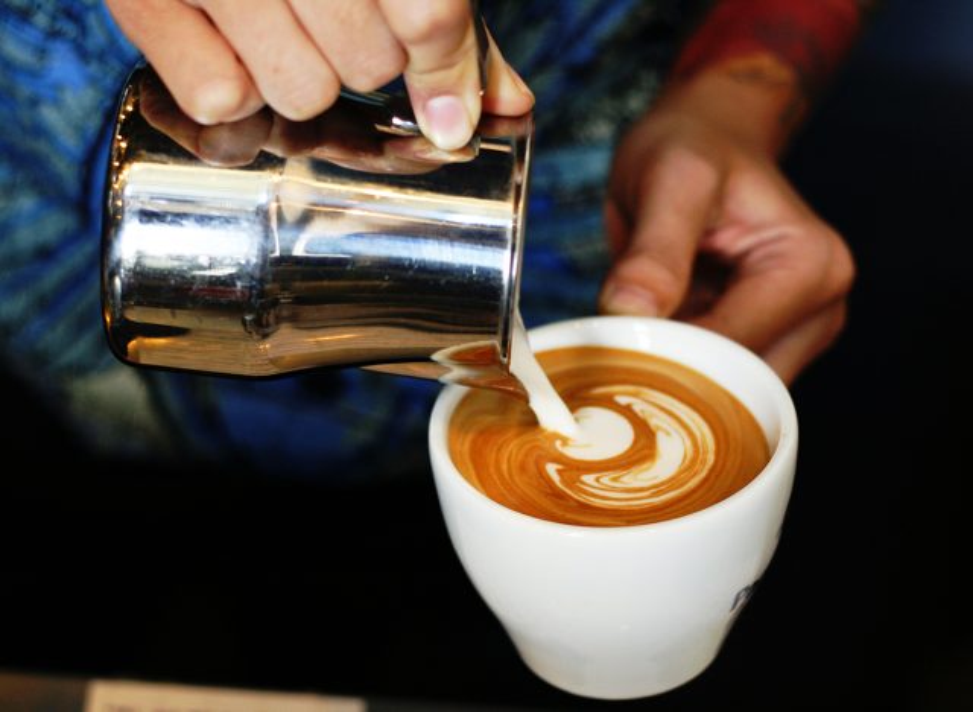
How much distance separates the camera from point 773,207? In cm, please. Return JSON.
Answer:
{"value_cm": 59.8}
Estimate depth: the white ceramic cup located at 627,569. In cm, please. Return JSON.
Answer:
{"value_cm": 42.4}
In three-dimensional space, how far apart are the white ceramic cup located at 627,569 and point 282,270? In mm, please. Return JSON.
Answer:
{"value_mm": 113}
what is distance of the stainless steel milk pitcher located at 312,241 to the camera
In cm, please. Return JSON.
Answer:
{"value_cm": 41.5}
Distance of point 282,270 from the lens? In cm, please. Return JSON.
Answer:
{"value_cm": 41.6}
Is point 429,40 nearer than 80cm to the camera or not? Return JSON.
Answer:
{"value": true}
